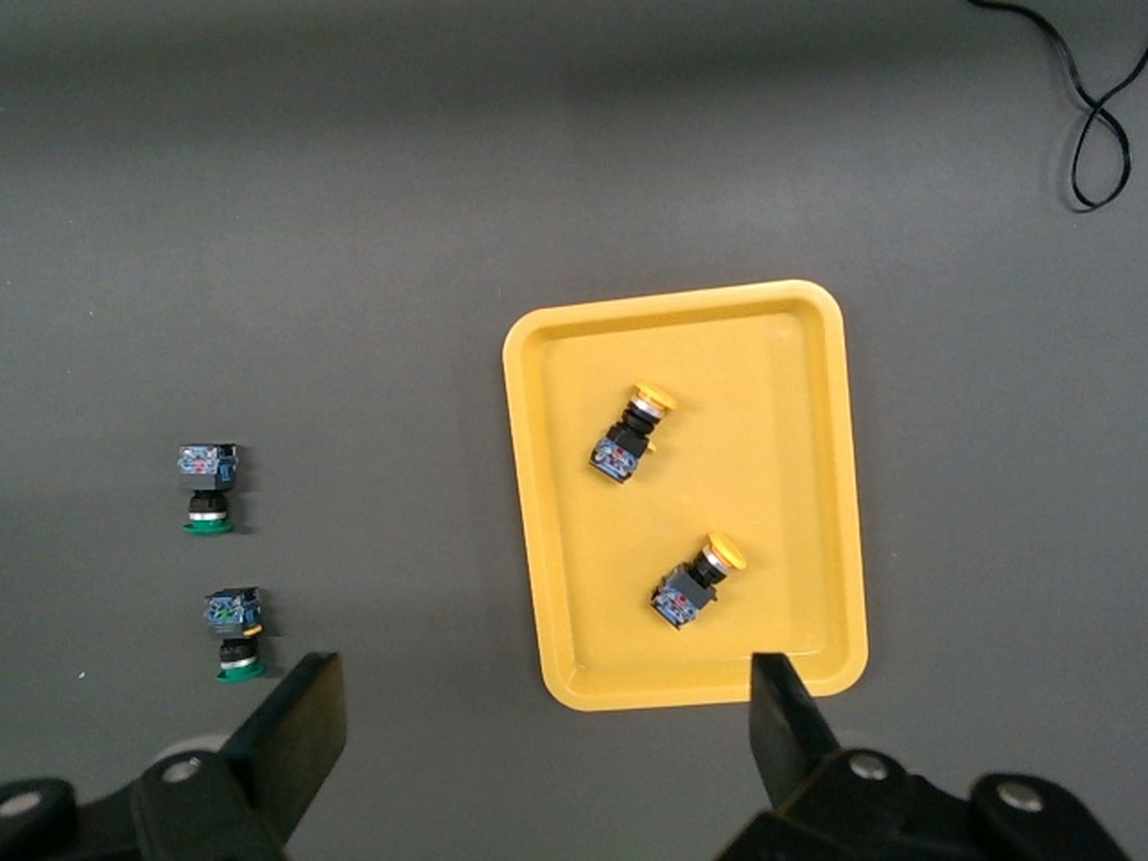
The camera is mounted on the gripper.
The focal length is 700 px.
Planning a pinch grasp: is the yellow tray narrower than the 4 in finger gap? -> no
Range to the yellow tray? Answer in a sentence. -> The depth of the yellow tray is 22.5 in.
